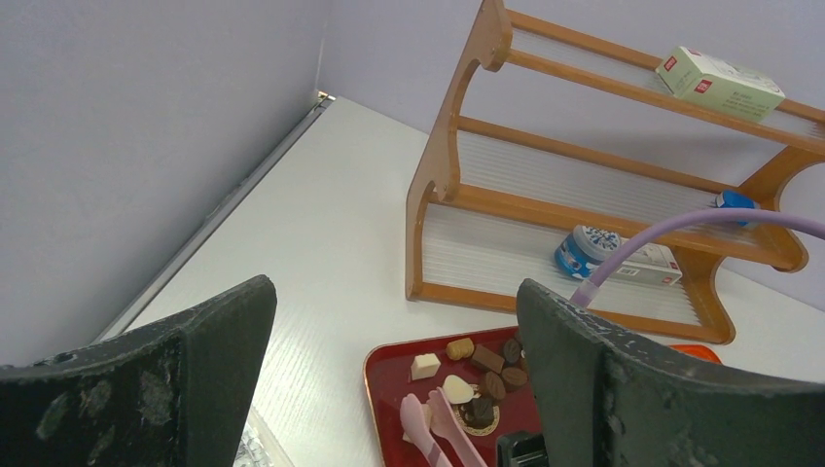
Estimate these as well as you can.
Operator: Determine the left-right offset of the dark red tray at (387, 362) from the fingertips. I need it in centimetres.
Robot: left 2.1
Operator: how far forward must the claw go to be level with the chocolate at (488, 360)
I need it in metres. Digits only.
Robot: 0.115
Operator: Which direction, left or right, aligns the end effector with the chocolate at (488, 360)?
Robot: right
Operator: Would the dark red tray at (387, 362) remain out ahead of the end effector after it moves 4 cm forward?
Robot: Yep
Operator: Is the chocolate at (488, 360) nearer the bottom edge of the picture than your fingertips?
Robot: Yep
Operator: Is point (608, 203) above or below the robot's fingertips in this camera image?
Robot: Above
